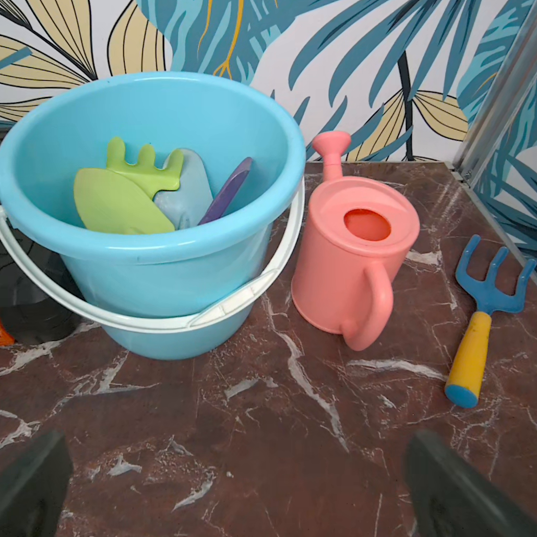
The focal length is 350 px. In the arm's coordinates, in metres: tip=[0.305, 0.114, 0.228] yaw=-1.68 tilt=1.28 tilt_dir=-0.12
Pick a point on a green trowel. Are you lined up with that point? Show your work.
Green trowel: pixel (118, 206)
Spot straight below the gripper: below the picture
Gap right in the picture ≈ -0.107 m
Gap up in the picture ≈ 0.220 m
Picture right, in the arm's axes = (cos(yaw), sin(yaw)) = (cos(-1.68), sin(-1.68)) = (-0.109, -0.994)
Picture up, in the arm's axes = (-sin(yaw), cos(yaw)) = (0.994, -0.109)
Move = gap right * picture right + gap up * picture up = -0.107 * (-0.109, -0.994) + 0.220 * (0.994, -0.109) = (0.230, 0.082) m
New position = tip + move = (0.305, 0.114) + (0.230, 0.082) = (0.535, 0.196) m
Length of the move = sqrt(0.230^2 + 0.082^2) = 0.244 m
Lined up (within 0.02 m)? 0.244 >= 0.02, so no
